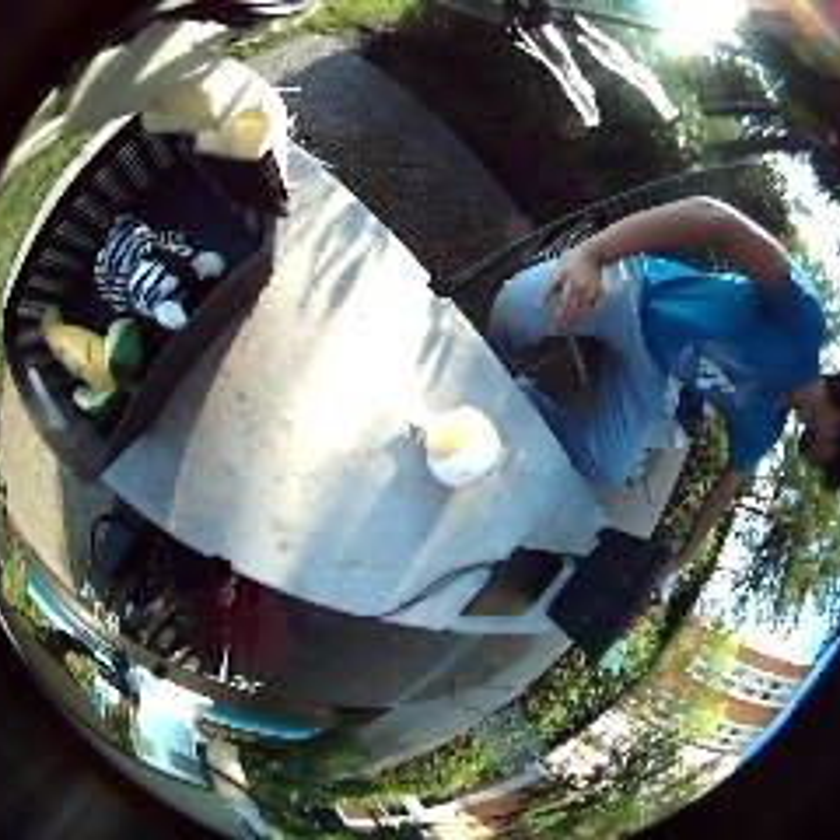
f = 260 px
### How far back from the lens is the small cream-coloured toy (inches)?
That's 14.5 inches.

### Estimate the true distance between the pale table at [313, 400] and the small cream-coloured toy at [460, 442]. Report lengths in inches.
About 8.5 inches, straight-line.

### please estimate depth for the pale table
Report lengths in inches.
I'd say 14.0 inches.

